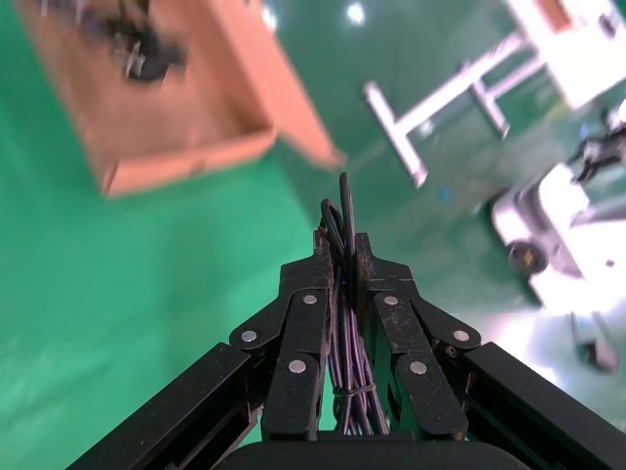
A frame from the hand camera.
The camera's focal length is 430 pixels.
Question: What distance separates pixel [221, 258] from the camera? In centimetres, please. Number only.
Answer: 45.7

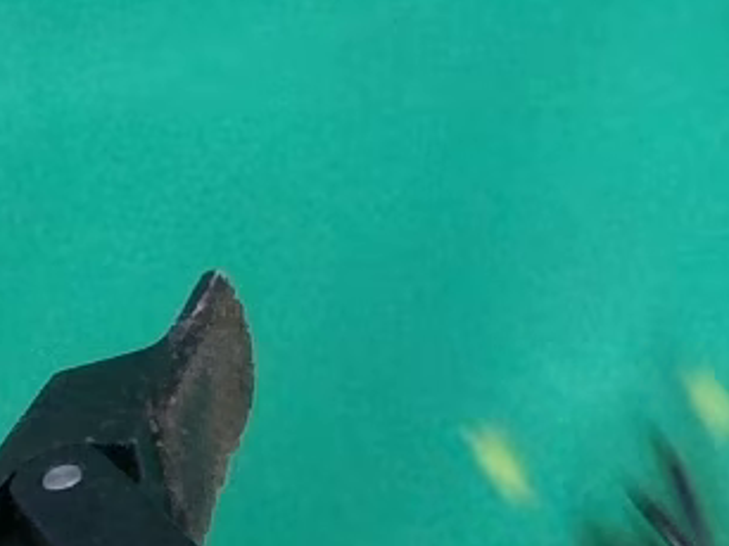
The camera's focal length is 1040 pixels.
Question: What distance separates pixel [96, 392] from the camera? In centimetres, please. Number only.
Answer: 11.9

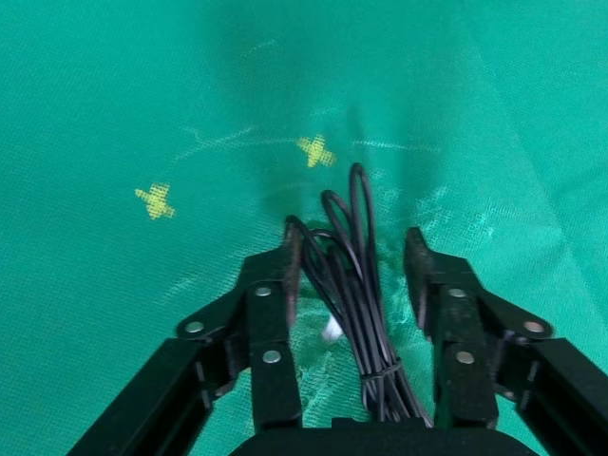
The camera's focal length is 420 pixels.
Question: What distance separates pixel [111, 17] from the camera? In centimetres, please. Number only.
Answer: 17.2

